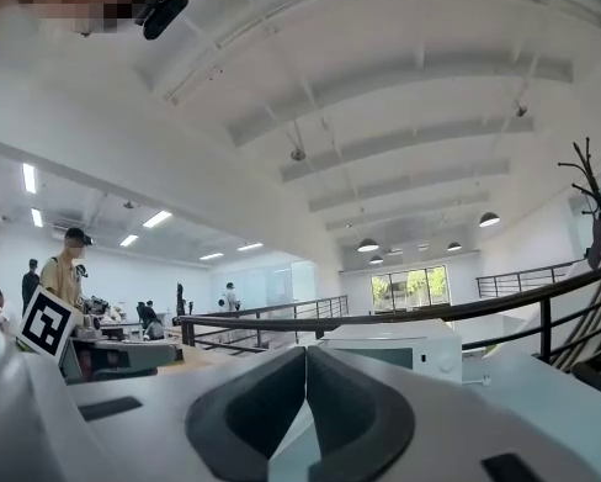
For the log: distance between point <219, 285> and the microwave located at <404, 347>? [cm] Return JSON. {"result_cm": 584}
Is point <455, 269> nearer to the point the photo was taken from than point <276, 228>? Return JSON. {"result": false}
what is distance of point <280, 298> to the camera
[cm] Return JSON. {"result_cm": 497}
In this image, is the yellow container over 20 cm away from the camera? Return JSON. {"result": null}
